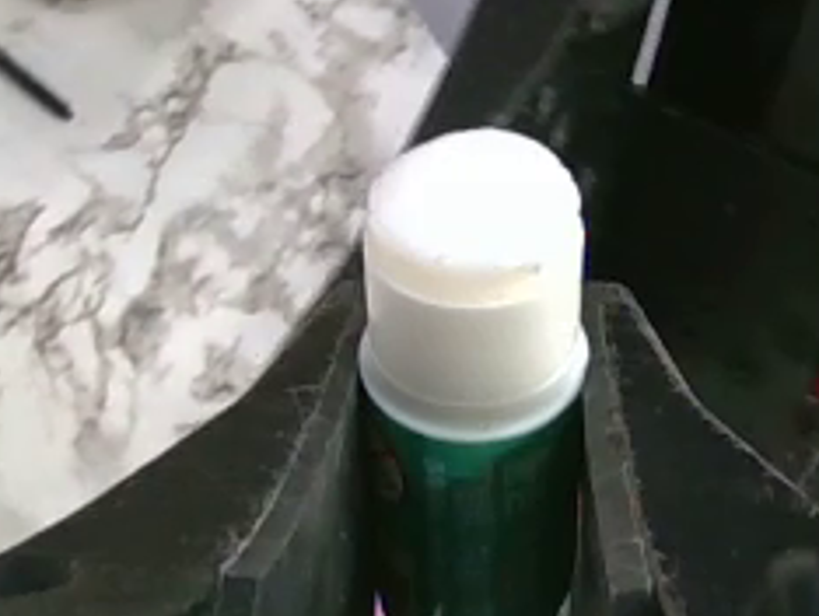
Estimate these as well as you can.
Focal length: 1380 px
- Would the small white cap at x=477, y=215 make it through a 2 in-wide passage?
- yes
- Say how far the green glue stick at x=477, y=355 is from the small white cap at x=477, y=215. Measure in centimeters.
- 1.1 cm
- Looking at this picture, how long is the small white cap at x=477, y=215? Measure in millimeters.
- 24 mm
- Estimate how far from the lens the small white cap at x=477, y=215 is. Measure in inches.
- 4.2 in
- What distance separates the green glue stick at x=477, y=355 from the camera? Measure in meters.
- 0.104 m
